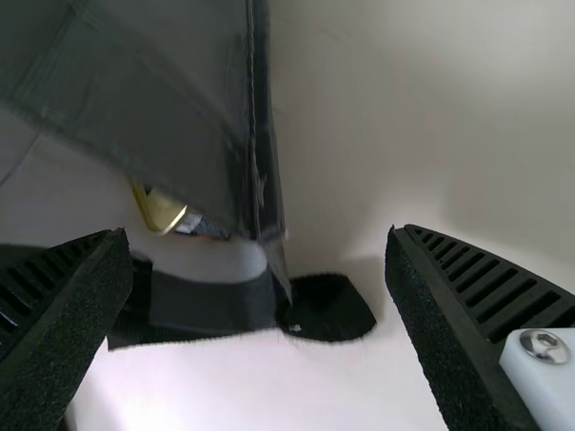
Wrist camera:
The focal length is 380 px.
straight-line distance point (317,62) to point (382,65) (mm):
42
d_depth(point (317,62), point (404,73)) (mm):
34
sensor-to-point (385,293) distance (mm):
171
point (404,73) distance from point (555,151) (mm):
76
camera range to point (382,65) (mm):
190
